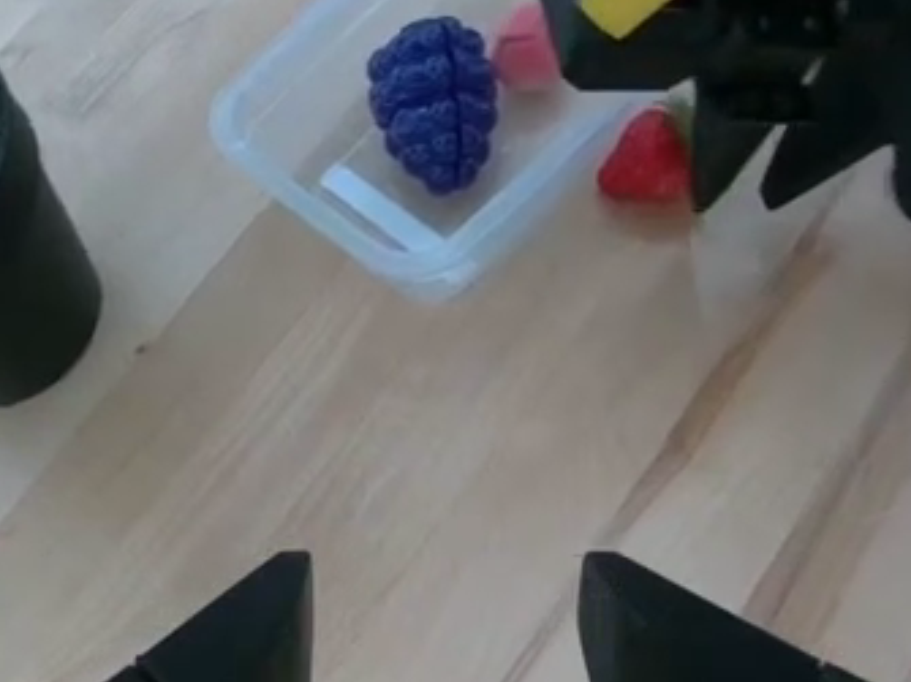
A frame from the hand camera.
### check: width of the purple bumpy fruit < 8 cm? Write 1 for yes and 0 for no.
1

